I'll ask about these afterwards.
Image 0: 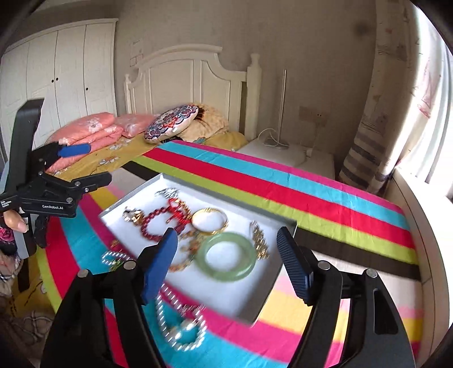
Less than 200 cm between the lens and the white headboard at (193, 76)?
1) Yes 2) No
1
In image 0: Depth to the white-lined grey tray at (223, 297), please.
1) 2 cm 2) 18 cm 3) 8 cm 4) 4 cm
2
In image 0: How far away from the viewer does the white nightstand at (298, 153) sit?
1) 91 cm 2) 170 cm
1
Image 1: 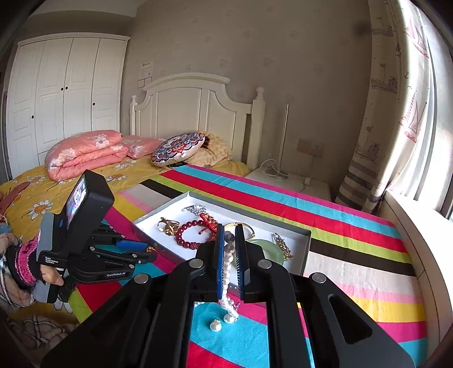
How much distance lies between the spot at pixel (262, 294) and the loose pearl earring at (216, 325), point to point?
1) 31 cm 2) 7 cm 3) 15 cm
3
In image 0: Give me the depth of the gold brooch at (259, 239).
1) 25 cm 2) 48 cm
1
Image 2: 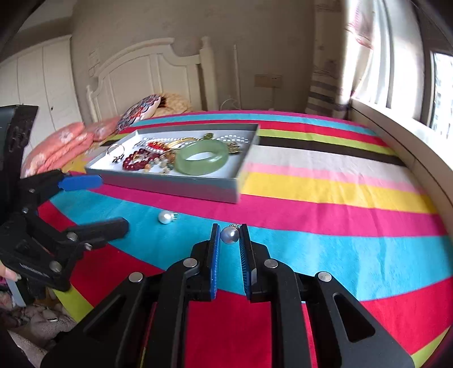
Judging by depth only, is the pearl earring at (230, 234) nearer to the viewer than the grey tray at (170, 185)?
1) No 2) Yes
2
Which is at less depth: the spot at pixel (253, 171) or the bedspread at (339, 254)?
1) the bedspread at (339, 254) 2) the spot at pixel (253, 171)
1
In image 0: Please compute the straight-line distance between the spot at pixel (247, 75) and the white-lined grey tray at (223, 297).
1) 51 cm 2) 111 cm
2
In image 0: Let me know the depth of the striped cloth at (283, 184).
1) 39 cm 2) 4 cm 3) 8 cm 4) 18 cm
1
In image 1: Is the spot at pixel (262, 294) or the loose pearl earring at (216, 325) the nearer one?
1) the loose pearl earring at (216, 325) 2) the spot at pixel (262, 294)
2
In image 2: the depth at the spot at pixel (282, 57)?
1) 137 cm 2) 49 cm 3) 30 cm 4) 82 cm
4
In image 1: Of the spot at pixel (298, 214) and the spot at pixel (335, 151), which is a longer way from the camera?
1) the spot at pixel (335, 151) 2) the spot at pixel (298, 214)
1
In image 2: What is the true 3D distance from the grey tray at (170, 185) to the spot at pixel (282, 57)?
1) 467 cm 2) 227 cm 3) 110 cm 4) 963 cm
3
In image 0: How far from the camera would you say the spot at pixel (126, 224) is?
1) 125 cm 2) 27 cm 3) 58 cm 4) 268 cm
2
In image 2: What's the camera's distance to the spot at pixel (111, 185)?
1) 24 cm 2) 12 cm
1
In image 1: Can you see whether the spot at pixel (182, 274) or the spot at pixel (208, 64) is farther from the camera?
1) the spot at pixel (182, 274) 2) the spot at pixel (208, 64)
2
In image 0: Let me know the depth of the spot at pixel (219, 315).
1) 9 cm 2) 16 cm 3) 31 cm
2
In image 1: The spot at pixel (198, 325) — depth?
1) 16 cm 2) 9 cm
1
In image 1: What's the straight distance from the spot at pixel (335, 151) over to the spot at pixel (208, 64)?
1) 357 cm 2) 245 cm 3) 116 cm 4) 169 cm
3
